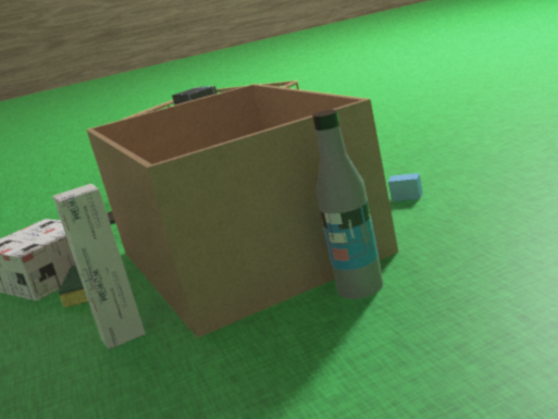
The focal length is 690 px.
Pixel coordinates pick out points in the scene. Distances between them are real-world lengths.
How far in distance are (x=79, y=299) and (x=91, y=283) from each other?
19.9 cm

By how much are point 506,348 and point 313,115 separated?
338 millimetres

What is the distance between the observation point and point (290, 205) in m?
0.88

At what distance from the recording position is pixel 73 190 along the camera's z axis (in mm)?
859

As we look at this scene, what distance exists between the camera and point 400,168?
1.32 metres

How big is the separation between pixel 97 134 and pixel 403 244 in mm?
490

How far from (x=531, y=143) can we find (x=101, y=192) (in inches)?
38.30

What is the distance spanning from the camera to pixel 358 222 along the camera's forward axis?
0.83 meters

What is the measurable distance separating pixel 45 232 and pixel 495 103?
3.482 ft

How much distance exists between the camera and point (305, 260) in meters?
0.90

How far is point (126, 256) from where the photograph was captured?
1.20 m

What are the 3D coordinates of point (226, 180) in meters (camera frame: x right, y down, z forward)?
(-0.062, -0.035, 0.835)

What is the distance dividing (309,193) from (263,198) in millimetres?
63

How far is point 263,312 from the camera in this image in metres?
0.88

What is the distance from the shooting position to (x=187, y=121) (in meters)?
1.21

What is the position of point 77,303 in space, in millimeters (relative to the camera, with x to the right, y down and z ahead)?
(-291, 136, 1046)

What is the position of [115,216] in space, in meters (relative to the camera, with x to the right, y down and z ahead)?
(-0.266, 0.010, 1.169)

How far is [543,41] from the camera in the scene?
7.660ft
